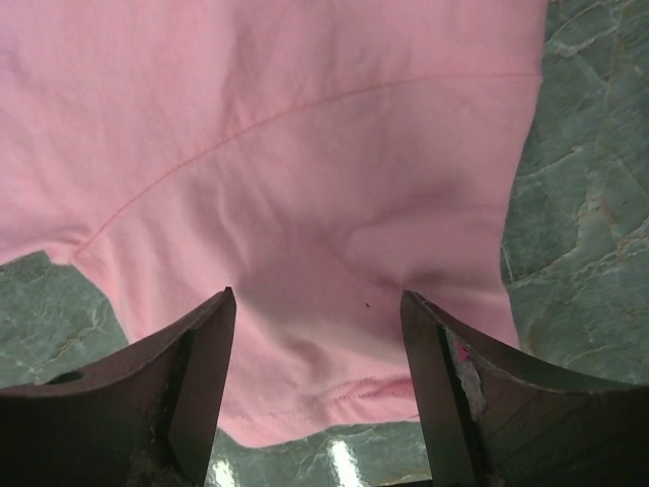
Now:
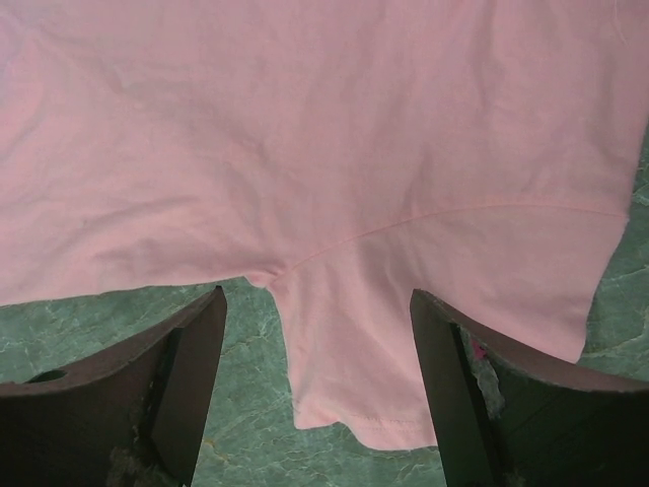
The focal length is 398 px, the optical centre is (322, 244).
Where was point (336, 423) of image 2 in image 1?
hidden
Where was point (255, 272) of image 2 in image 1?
[51, 244]
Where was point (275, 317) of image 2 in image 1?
[104, 299]
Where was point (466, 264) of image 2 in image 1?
[329, 185]
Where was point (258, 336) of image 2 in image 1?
[90, 327]
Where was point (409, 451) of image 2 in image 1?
[306, 441]
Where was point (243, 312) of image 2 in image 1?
[60, 300]
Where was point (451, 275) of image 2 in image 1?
[311, 204]
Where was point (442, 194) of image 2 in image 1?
[277, 86]
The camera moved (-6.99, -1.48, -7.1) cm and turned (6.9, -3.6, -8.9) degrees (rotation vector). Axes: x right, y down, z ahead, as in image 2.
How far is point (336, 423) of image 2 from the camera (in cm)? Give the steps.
In image 1: hidden, so can't triangulate
Depth ≈ 26.3 cm
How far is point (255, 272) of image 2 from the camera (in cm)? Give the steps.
In image 1: (51, 244)
Lens distortion: small
Without the rotation = (51, 244) rotated by (-6.9, 3.6, 8.9) degrees = (85, 252)
Parallax in x = 85 − 255 = -170 px
Pixels from centre = 85 − 322 = -237 px
Depth = (focal length × move right − pixels from centre × move ahead) / parallax = (398 × (-6.99) − (-237) × (-7.1)) / (-170) = (-2782.02 − 1682.7) / (-170) = -4464.72 / (-170) = 26.3 cm
